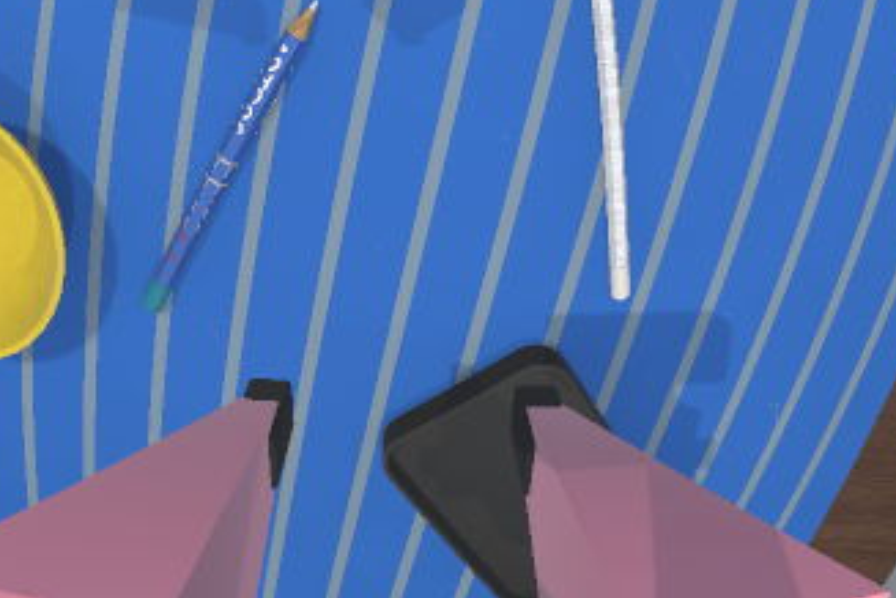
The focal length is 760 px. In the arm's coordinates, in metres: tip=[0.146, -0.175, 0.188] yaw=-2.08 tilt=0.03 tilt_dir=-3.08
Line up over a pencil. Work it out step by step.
Pencil: pixel (228, 160)
Spot straight below the gripper: (401, 170)
Error right in the picture ≈ -0.065 m
Error up in the picture ≈ 0.005 m
Picture right, in the arm's axes = (cos(yaw), sin(yaw)) = (cos(-2.08), sin(-2.08)) = (-0.487, -0.873)
Picture up, in the arm's axes = (-sin(yaw), cos(yaw)) = (0.873, -0.487)
Move = error right × picture right + error up × picture up = -0.065 × (-0.487, -0.873) + 0.005 × (0.873, -0.487) = (0.036, 0.054) m
New position = tip + move = (0.146, -0.175) + (0.036, 0.054) = (0.182, -0.121) m
Distance to move = √(0.036² + 0.054²) = 0.065 m
Already lined up (within 0.02 m)? 0.065 ≥ 0.02, so no
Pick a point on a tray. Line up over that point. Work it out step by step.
Tray: pixel (480, 467)
Spot straight below the gripper: (401, 170)
Error right in the picture ≈ 0.037 m
Error up in the picture ≈ -0.135 m
Picture right, in the arm's axes = (cos(yaw), sin(yaw)) = (cos(-2.08), sin(-2.08)) = (-0.487, -0.873)
Picture up, in the arm's axes = (-sin(yaw), cos(yaw)) = (0.873, -0.487)
Move = error right × picture right + error up × picture up = 0.037 × (-0.487, -0.873) + (-0.135) × (0.873, -0.487) = (-0.136, 0.033) m
New position = tip + move = (0.146, -0.175) + (-0.136, 0.033) = (0.010, -0.142) m
Distance to move = √((-0.136)² + 0.033²) = 0.140 m
Already lined up (within 0.02 m)? 0.140 ≥ 0.02, so no
